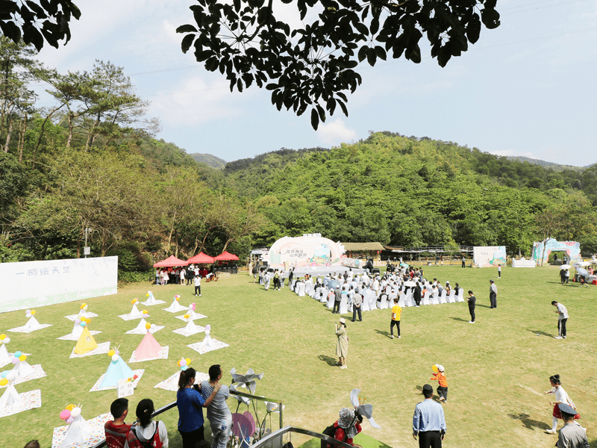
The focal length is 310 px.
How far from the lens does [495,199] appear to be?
184 ft

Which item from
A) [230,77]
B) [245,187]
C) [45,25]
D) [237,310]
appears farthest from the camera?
[245,187]

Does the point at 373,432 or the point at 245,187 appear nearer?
the point at 373,432

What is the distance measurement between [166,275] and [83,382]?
15193 mm

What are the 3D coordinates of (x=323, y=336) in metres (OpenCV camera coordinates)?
(0.85, 3.79, 10.54)

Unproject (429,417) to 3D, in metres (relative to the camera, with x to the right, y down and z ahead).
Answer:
(1.82, 2.68, 4.32)

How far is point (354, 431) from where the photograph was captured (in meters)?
3.62

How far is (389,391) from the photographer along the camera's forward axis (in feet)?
22.0

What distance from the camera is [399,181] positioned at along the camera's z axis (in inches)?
2640

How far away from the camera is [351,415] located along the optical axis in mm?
3595

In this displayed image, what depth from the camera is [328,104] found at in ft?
10.7

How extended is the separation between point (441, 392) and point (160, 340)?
8036mm

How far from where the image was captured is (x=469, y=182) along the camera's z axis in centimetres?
6947

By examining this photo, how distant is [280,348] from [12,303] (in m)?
12.5

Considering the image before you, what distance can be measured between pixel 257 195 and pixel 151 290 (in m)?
50.9

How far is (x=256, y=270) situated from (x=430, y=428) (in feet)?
75.0

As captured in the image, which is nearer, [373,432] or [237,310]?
[373,432]

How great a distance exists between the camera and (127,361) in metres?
8.20

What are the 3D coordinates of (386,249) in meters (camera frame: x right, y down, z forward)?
(12.78, 3.65, 45.34)

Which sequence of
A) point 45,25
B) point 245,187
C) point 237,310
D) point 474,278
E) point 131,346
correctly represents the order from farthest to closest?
point 245,187 → point 474,278 → point 237,310 → point 131,346 → point 45,25

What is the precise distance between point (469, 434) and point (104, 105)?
33.7 m

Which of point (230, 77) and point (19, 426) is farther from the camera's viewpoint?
point (19, 426)

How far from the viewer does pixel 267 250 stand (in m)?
31.8
